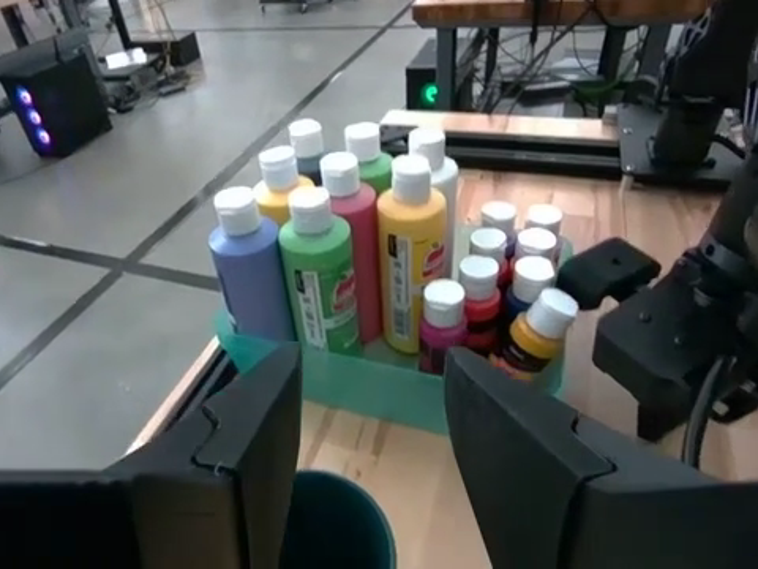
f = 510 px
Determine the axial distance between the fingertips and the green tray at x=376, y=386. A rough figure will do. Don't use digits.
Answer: Twenty-two centimetres
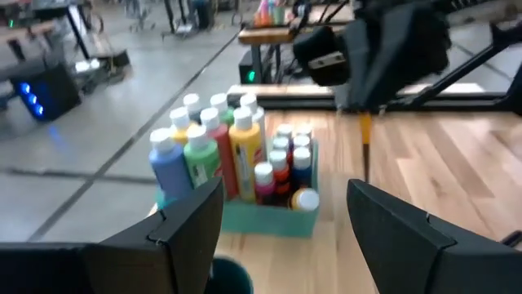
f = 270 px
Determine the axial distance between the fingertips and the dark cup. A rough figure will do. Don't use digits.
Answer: Eleven centimetres
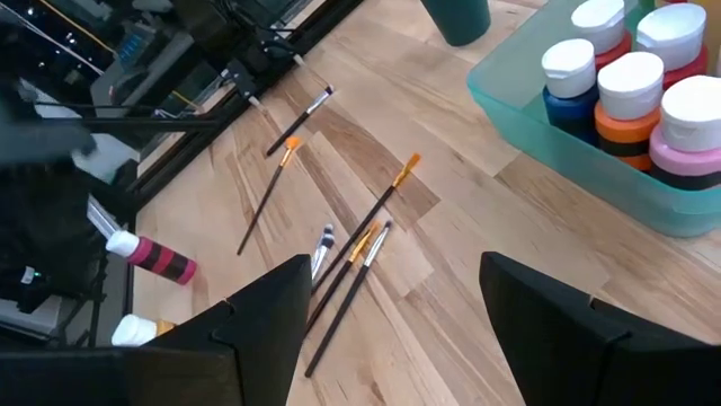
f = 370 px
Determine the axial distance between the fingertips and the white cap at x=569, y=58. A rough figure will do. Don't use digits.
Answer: Twelve centimetres
